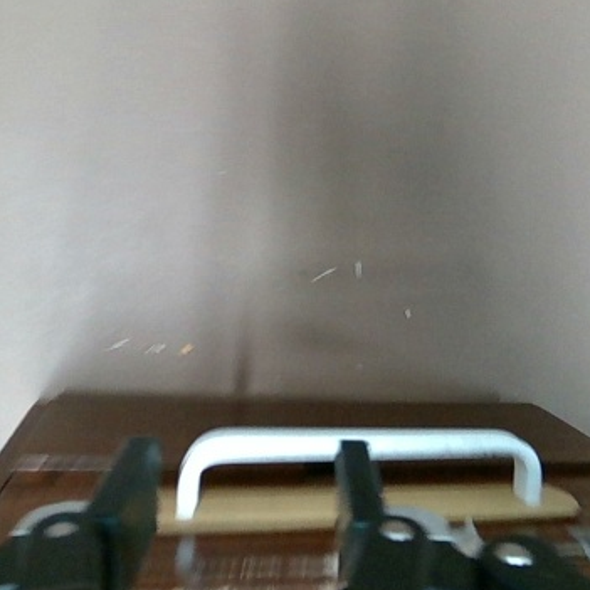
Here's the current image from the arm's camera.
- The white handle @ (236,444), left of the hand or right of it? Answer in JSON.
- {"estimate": "left"}
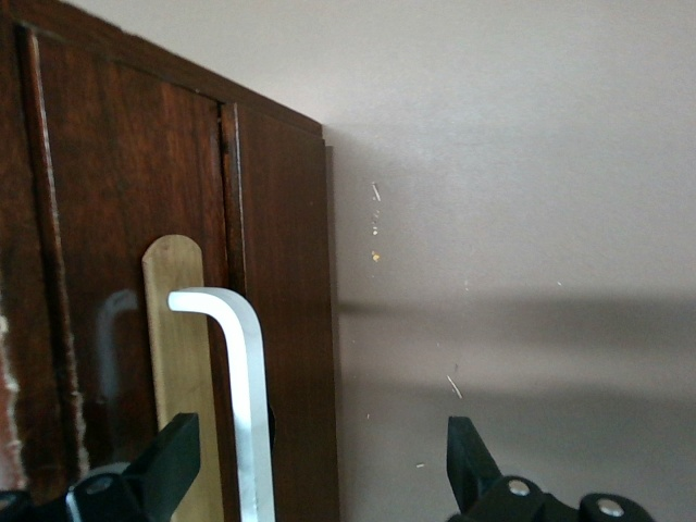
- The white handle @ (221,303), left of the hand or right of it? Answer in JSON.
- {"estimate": "left"}
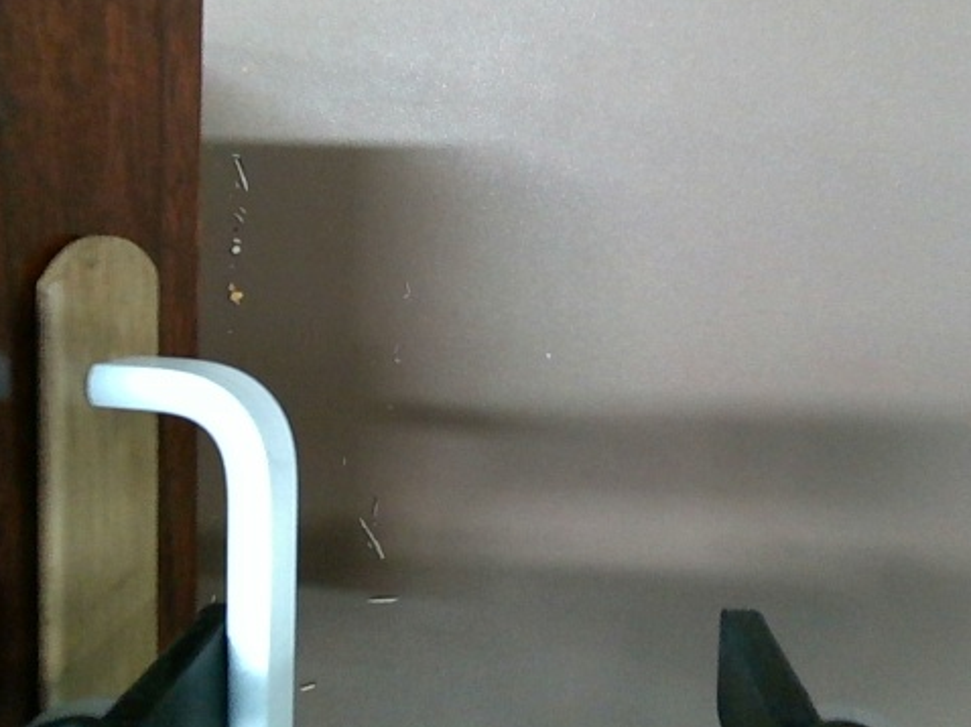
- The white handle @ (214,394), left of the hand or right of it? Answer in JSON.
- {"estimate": "left"}
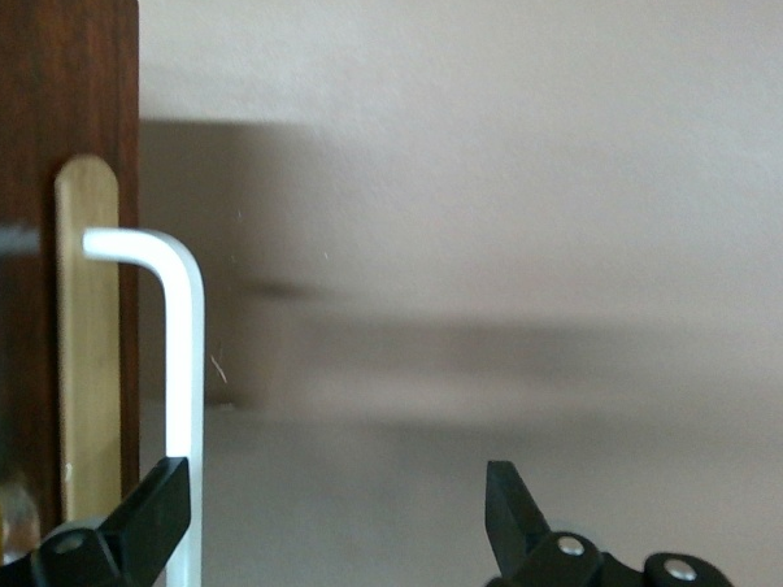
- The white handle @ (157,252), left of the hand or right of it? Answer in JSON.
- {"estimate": "left"}
